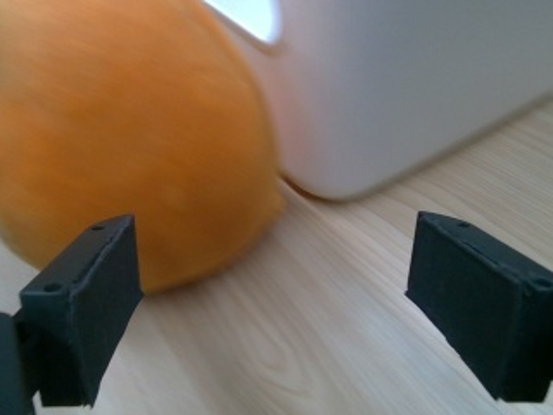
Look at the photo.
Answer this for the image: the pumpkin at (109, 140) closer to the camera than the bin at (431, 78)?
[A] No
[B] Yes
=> [B]
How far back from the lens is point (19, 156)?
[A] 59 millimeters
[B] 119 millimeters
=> [B]
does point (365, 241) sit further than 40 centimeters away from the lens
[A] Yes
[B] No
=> [B]
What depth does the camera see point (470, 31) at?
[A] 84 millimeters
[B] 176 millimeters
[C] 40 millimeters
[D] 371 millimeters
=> [B]
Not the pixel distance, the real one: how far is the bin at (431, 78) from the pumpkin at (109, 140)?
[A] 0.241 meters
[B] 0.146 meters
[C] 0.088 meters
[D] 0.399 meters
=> [B]
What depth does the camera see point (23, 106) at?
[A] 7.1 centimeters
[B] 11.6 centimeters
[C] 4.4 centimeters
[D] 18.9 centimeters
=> [B]
